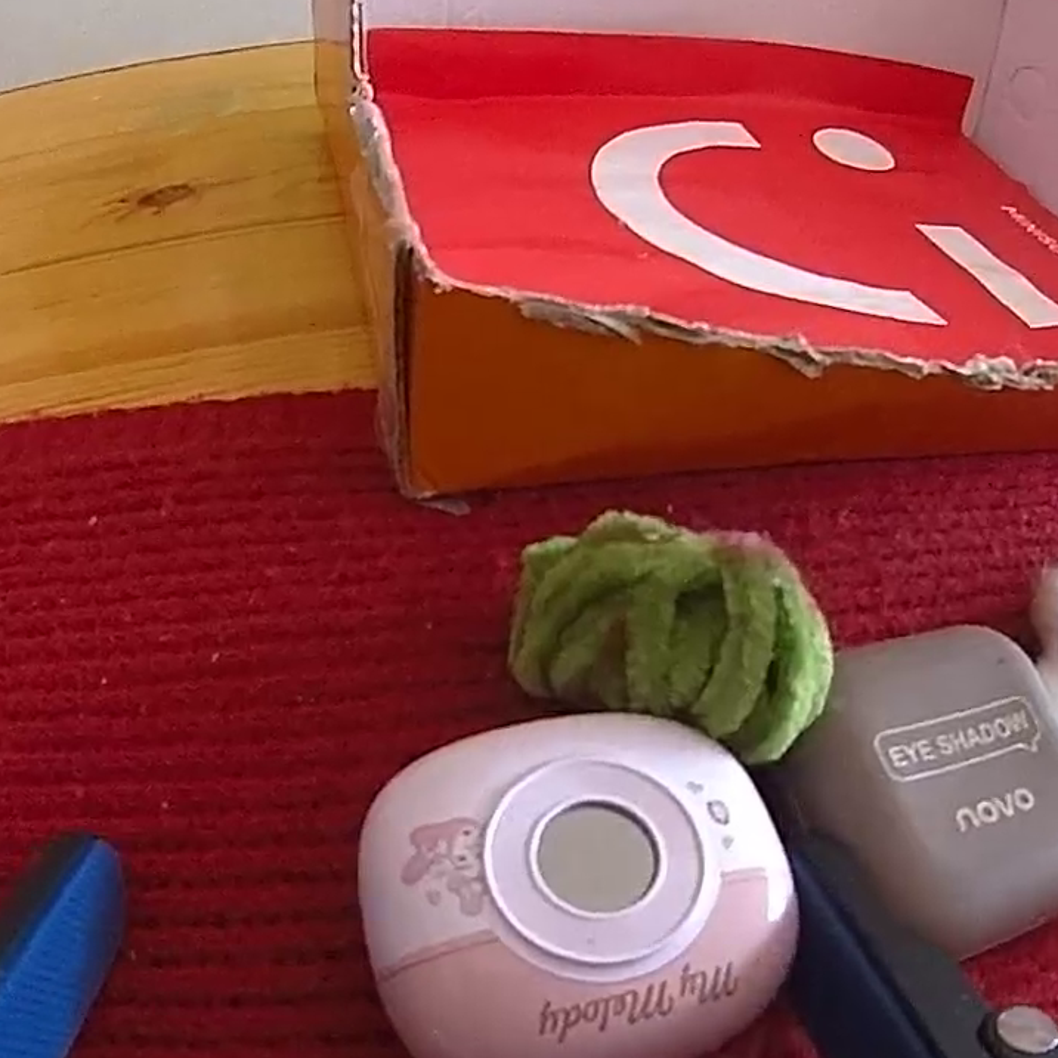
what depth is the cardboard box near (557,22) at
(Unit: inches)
10.7
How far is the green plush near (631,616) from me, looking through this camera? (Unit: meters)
0.111
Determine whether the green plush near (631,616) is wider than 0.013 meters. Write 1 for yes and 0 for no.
1
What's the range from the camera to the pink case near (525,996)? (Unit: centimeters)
8.8
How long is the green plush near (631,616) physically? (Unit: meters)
0.044
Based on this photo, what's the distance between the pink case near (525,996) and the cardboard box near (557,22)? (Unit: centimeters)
30.9
